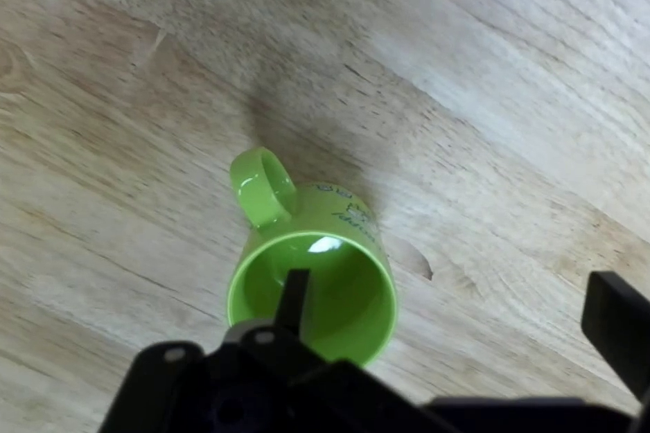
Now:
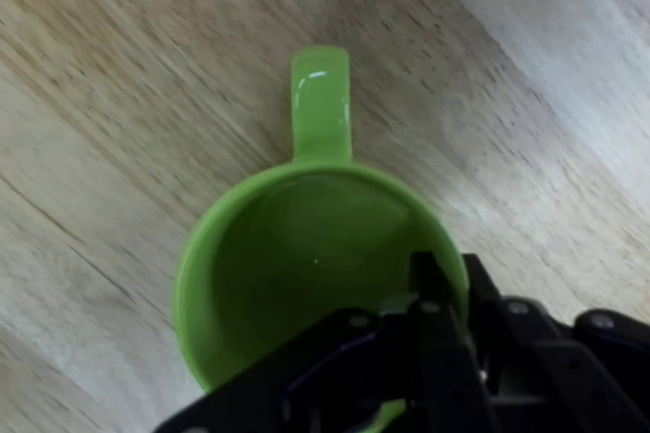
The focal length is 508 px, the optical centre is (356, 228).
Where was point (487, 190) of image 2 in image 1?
[441, 195]
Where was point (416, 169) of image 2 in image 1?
[387, 193]
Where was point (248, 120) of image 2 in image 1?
hidden
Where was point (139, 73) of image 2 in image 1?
[183, 176]
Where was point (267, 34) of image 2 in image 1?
[261, 128]
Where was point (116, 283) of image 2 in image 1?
[205, 312]
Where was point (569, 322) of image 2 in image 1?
[521, 269]
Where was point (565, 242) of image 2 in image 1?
[506, 217]
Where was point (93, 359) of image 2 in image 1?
hidden
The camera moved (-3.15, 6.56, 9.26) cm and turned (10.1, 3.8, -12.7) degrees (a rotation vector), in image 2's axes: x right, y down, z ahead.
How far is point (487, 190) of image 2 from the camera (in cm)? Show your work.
In image 1: (441, 195)
Lens distortion: small
With the camera's turn undone = (441, 195) rotated by (-10.1, -3.8, 12.7) degrees = (403, 300)
Shift in y = 300 - 190 = 110 px
Pixels from centre = 300 - 228 = 72 px
Depth = (focal length * move down - pixels from centre * move ahead) / shift = (508 * 6.56 - 72 * 9.26) / 110 = (3332.48 - 666.72) / 110 = 2665.76 / 110 = 24.2 cm
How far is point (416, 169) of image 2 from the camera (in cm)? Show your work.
In image 1: (387, 193)
Lens distortion: small
With the camera's turn undone = (387, 193) rotated by (-10.1, -3.8, 12.7) degrees = (351, 286)
Shift in y = 286 - 169 = 117 px
Pixels from centre = 286 - 228 = 58 px
Depth = (focal length * move down - pixels from centre * move ahead) / shift = (508 * 6.56 - 58 * 9.26) / 117 = (3332.48 - 537.08) / 117 = 2795.4 / 117 = 23.9 cm
